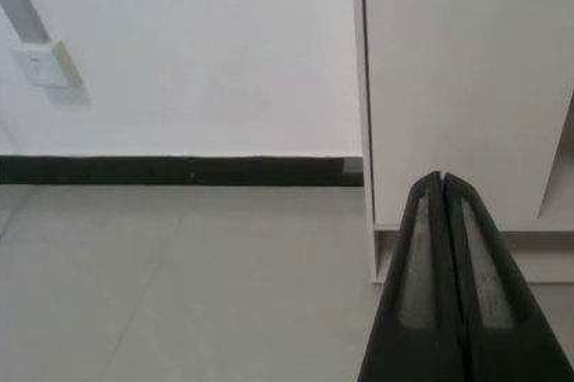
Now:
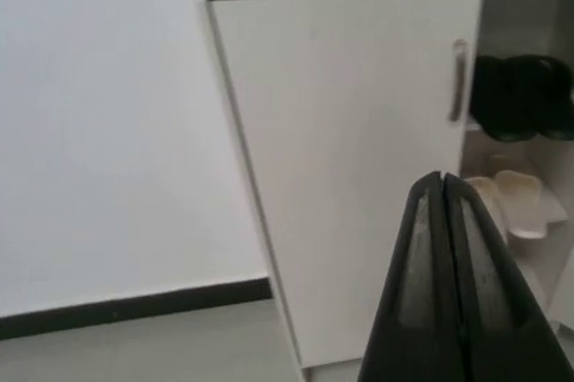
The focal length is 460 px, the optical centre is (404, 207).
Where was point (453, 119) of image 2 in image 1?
out of view
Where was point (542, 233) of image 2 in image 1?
out of view
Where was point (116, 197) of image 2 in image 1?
[206, 23]
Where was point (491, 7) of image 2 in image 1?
out of view
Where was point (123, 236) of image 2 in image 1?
[208, 76]
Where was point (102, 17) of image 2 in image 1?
out of view
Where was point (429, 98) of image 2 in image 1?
out of view
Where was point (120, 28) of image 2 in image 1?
out of view
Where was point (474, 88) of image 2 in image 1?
out of view
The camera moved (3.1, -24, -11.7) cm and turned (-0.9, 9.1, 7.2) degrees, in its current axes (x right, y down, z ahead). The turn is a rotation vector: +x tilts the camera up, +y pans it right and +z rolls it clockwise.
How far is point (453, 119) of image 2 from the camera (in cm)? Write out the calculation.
Match in image 1: out of view, so can't triangulate
Depth ≈ 49.3 cm
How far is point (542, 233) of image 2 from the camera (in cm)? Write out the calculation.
Match in image 1: out of view, so can't triangulate
Depth ≈ 71.9 cm
